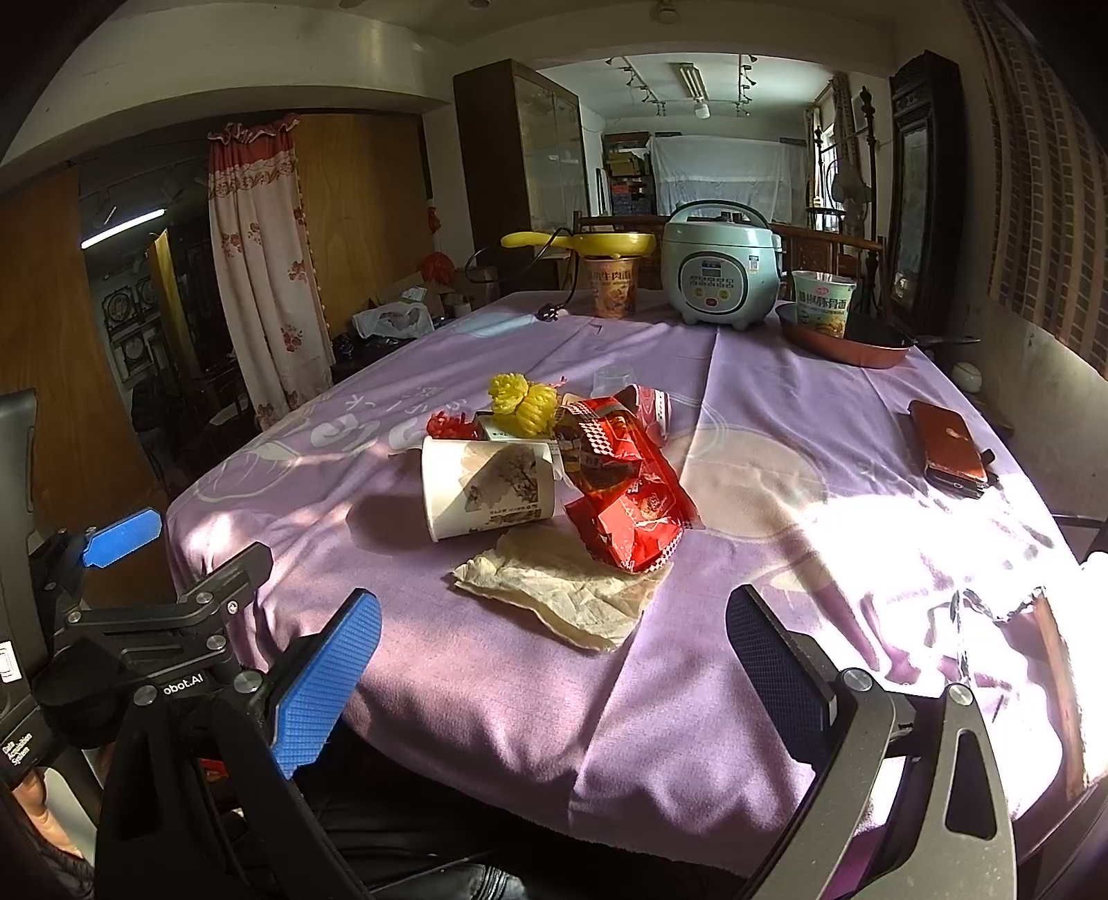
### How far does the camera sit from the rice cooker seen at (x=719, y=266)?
57.6 cm

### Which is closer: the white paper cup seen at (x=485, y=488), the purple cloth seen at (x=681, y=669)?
the purple cloth

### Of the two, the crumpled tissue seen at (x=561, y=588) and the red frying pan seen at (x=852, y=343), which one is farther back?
the red frying pan

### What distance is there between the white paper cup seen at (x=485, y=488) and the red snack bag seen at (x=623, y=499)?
8.7 cm

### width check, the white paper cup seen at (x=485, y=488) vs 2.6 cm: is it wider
yes

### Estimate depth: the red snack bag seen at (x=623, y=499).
22.9 cm

